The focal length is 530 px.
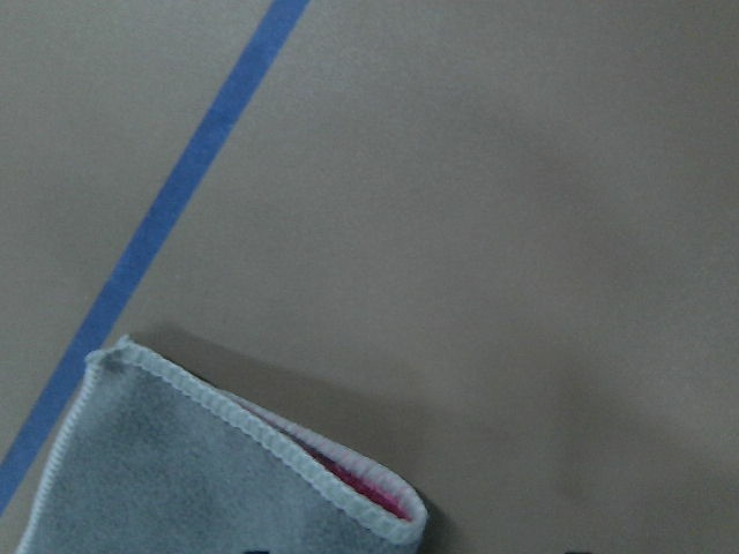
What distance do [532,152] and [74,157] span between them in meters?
0.150

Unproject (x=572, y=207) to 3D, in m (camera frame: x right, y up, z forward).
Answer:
(0.058, 0.020, 0.154)

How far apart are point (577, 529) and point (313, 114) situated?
0.149 m

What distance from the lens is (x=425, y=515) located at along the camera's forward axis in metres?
0.162

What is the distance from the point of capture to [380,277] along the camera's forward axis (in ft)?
0.539

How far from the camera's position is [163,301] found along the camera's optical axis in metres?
0.177

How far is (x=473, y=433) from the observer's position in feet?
0.531

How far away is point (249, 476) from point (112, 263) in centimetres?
8.4

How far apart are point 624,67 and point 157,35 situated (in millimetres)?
144

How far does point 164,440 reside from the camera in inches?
6.82

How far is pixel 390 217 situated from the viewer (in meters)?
0.163

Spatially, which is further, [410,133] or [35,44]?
[35,44]

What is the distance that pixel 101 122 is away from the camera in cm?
17.8

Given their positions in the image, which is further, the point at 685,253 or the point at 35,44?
the point at 35,44

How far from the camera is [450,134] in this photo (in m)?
0.158

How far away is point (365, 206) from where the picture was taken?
16.4 centimetres

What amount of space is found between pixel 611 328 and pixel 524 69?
0.079m

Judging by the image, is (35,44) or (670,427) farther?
(35,44)

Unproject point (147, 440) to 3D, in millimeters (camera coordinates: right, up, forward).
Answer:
(-73, -54, 174)

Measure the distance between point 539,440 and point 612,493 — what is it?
2.5 cm

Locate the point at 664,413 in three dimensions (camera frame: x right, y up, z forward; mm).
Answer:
(84, -40, 152)
